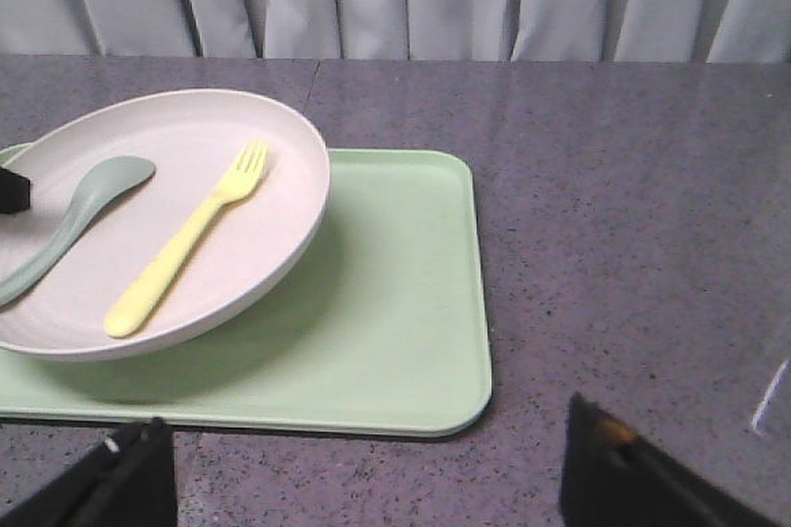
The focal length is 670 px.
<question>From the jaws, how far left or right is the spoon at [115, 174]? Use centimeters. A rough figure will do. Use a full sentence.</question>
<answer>The side offset from the fingertips to the spoon at [115, 174] works out to 17cm to the left.</answer>
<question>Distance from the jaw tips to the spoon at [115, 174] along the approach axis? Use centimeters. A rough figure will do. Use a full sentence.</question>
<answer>The along-axis distance from the fingertips to the spoon at [115, 174] works out to 37cm.</answer>
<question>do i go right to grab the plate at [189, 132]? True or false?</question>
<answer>false</answer>
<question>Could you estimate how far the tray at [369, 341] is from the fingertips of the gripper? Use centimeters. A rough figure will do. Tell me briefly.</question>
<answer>Measured from the fingertips, the tray at [369, 341] is 27cm away.</answer>
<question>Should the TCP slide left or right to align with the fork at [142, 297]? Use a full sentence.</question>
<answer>With the gripper as reference, the fork at [142, 297] sits to the left.</answer>
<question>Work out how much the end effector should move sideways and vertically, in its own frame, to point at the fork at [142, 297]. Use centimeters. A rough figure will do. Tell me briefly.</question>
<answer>Go 13cm to the left and 8cm down.</answer>
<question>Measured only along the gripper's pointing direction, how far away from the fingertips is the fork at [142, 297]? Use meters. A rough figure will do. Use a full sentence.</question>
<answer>Moving straight along its axis, the tool tip reaches the level of the fork at [142, 297] after 0.27m.</answer>
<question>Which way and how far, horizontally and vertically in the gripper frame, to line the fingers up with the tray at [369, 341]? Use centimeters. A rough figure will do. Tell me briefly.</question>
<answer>The gripper should go 1cm to the right and 10cm down.</answer>
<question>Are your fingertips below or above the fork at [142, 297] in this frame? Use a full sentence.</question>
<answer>In the frame, the fingertips are below the fork at [142, 297].</answer>
